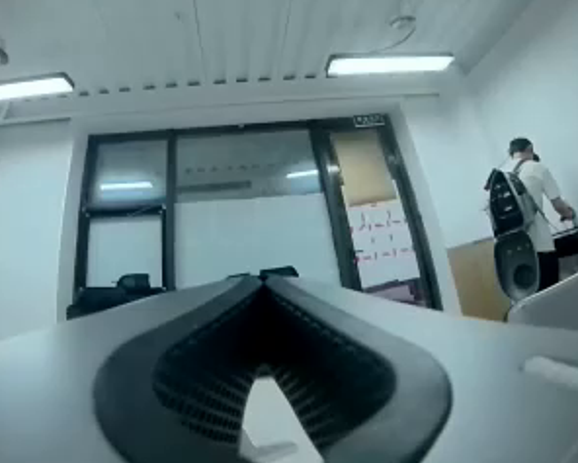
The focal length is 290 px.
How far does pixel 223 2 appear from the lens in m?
1.666

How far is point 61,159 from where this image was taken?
2.414 m

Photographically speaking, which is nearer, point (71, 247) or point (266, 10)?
point (266, 10)

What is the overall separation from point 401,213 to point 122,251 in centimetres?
284.5

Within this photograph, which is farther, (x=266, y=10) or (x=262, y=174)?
(x=262, y=174)

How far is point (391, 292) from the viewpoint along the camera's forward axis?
298.2cm

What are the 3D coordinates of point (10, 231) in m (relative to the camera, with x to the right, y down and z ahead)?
(-2.642, 0.208, 2.221)

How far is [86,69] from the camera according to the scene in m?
2.042

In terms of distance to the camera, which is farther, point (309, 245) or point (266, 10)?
point (309, 245)

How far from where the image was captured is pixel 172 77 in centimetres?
241.5

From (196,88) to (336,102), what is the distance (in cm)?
151.9

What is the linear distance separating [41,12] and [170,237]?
7.344ft

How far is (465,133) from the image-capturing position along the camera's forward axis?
2941 mm

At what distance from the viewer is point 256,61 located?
241.3cm

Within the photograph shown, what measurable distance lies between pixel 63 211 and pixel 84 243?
39.1 cm

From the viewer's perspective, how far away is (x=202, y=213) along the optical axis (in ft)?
9.368

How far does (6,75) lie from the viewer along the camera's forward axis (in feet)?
5.897

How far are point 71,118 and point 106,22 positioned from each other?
1.328 m

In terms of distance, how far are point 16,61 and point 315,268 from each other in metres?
3.433

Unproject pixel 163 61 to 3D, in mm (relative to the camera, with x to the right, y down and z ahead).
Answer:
(-1143, -1478, 2174)

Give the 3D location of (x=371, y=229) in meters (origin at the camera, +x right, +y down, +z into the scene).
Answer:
(0.843, -0.001, 3.053)
